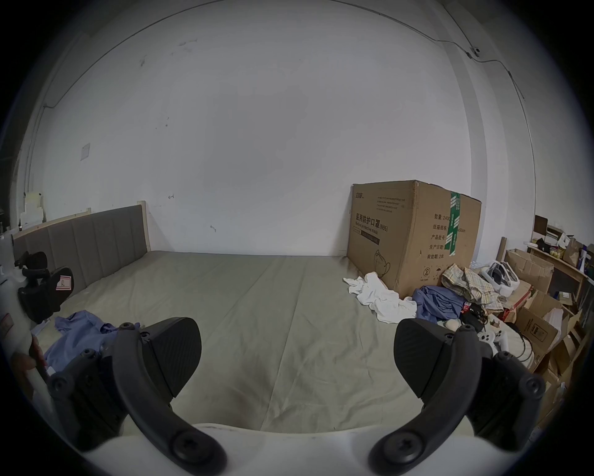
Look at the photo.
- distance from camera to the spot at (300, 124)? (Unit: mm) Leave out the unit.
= 981
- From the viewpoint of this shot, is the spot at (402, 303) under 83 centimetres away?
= Yes
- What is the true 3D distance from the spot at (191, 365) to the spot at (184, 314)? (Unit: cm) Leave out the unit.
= 57.6
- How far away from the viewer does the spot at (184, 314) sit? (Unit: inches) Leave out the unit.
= 19.3
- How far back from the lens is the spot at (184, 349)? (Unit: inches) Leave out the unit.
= 2.5
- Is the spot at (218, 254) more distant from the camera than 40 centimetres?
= Yes
